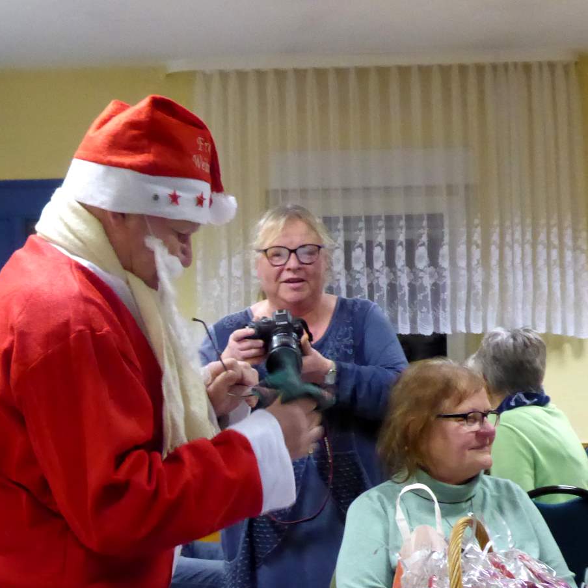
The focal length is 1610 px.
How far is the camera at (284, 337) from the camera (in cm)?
343.3
